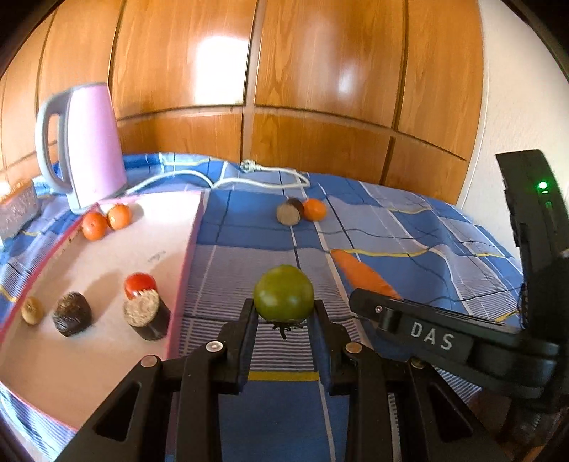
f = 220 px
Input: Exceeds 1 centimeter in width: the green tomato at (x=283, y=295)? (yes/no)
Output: yes
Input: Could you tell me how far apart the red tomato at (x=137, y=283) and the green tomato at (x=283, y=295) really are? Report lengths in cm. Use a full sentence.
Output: The vector from the red tomato at (x=137, y=283) to the green tomato at (x=283, y=295) has a length of 12.4 centimeters.
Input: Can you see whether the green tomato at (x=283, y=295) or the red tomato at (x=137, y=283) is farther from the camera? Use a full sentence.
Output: From the camera's viewpoint, the farther of the green tomato at (x=283, y=295) and the red tomato at (x=137, y=283) is the red tomato.
